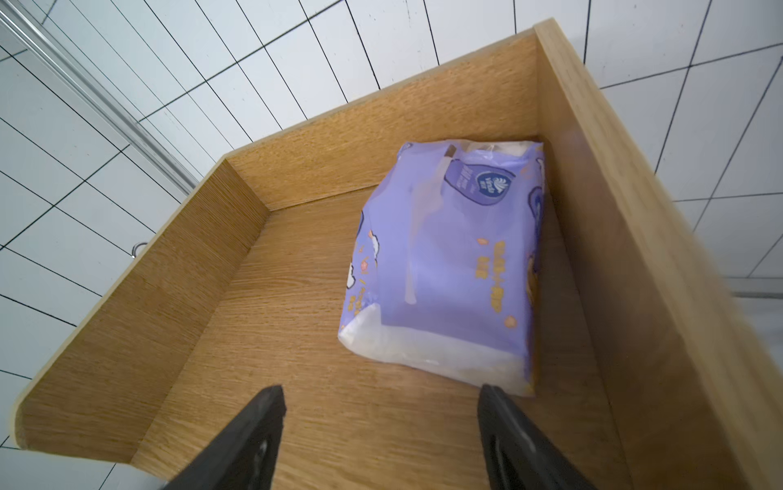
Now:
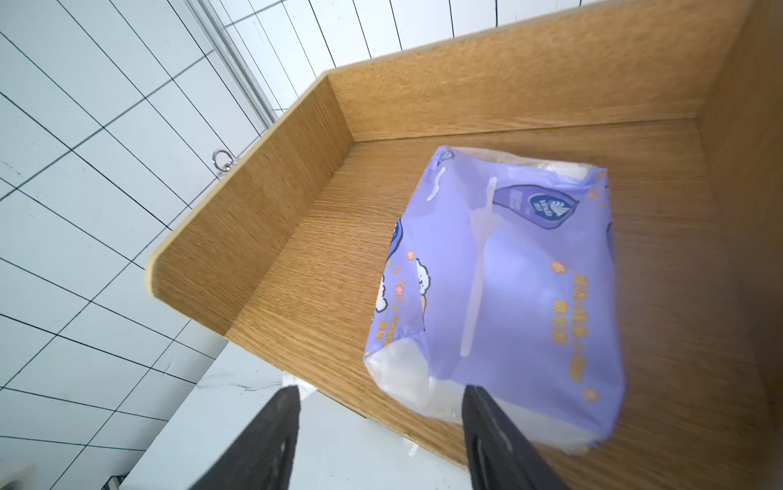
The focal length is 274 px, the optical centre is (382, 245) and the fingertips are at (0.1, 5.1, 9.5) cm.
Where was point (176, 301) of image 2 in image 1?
[55, 445]
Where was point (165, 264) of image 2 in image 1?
[35, 406]
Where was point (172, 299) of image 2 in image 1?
[48, 444]
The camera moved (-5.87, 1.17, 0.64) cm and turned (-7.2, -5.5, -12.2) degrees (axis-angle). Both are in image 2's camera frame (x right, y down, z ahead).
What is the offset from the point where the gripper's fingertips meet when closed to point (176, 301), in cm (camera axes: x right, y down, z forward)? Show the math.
Match in image 1: (55, 445)
Lens distortion: small
Without the rotation = (55, 445) rotated by (7.2, 5.5, 12.2) degrees = (104, 323)
Disparity in x = 104 - 176 = -72 px
Pixels from centre = 104 - 382 = -278 px
Depth = (focal length × move right - pixels from centre × move ahead) / disparity = (274 × (-5.87) - (-278) × 0.64) / (-72) = (-1608.38 - (-177.92)) / (-72) = -1430.46 / (-72) = 19.9 cm
Right of the camera ≈ -15.0 cm
Down from the camera ≈ 3.8 cm
Offset = (right, down, depth) - fingertips = (-15.0, 3.8, 19.9) - (0.1, 5.1, 9.5) = (-15.1, -1.3, 10.4) cm
Between the fingers? no
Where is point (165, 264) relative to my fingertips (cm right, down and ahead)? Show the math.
Match in image 1: (35, 406)
Lens distortion: small
Without the rotation = (35, 406) rotated by (7.2, 5.5, 12.2) degrees = (91, 288)
Disparity in x = 91 - 165 = -74 px
Pixels from centre = 91 - 382 = -291 px
Depth = (focal length × move right - pixels from centre × move ahead) / disparity = (274 × (-5.87) - (-291) × 0.64) / (-74) = (-1608.38 - (-186.24)) / (-74) = -1422.14 / (-74) = 19.2 cm
Right of the camera = (x - centre x) × depth / focal length = (165 - 382) × 19.2 / 274 = -15.2 cm
Down from the camera = (y - centre y) × depth / focal length = (264 - 245) × 19.2 / 274 = 1.3 cm
Offset = (right, down, depth) - fingertips = (-15.2, 1.3, 19.2) - (0.1, 5.1, 9.5) = (-15.3, -3.8, 9.7) cm
Between the fingers? no
